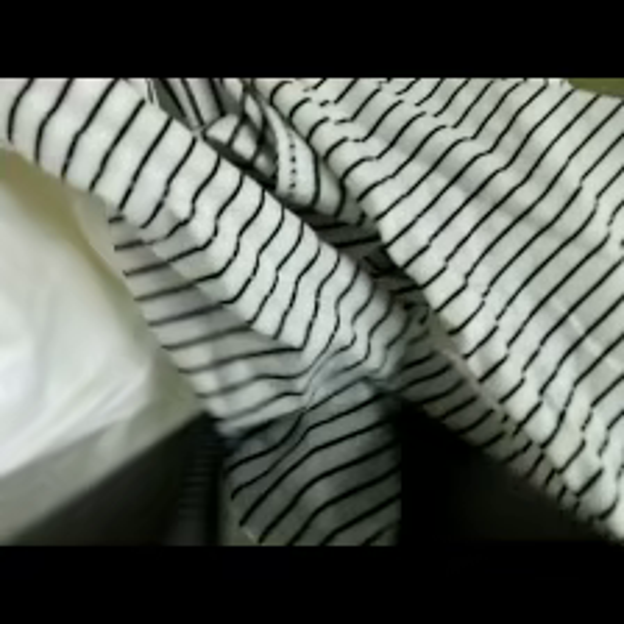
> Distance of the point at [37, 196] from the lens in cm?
16.7 cm
